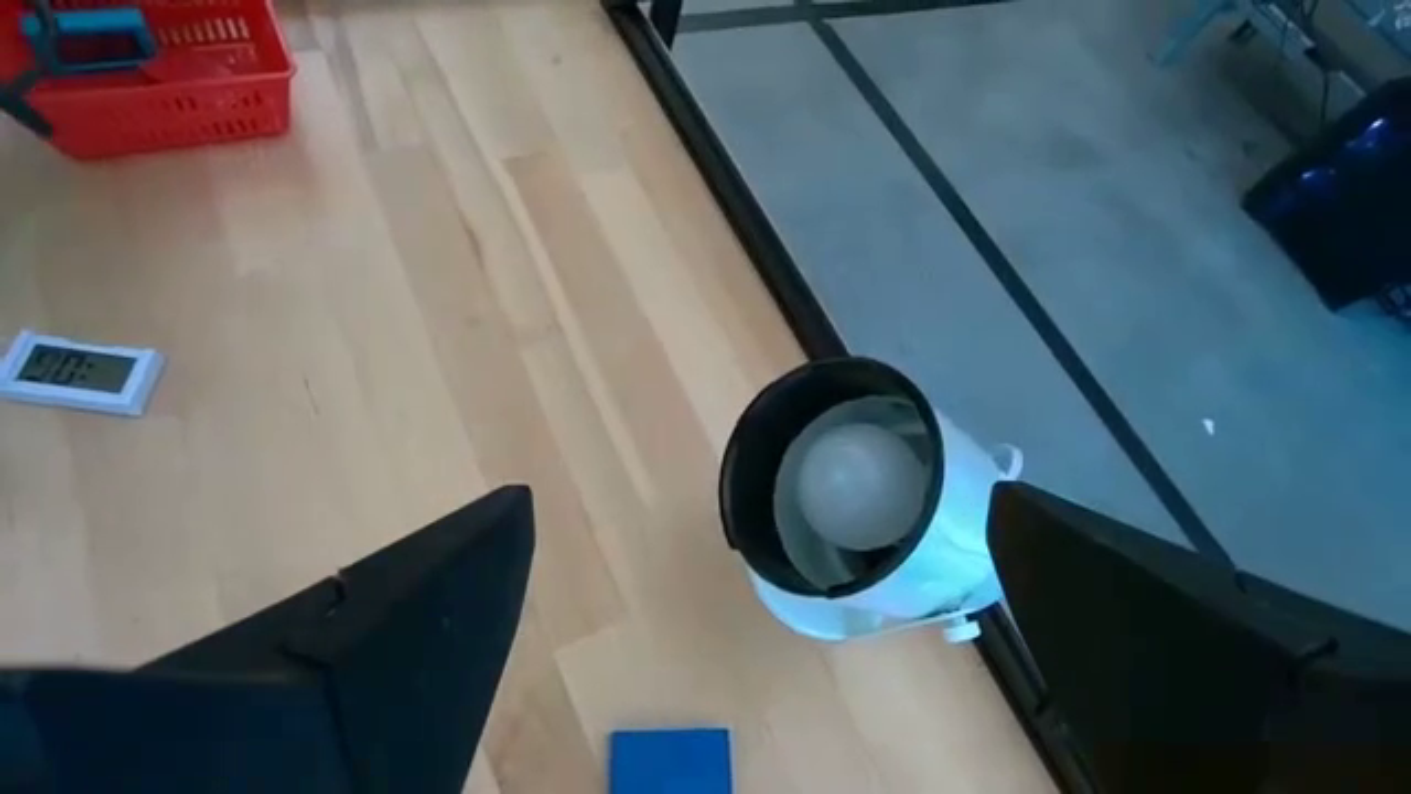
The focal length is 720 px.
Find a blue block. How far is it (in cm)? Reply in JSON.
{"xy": [669, 757], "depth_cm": 36.6}
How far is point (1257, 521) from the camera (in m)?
1.759
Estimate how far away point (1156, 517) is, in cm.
168.1
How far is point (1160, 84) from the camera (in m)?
2.583
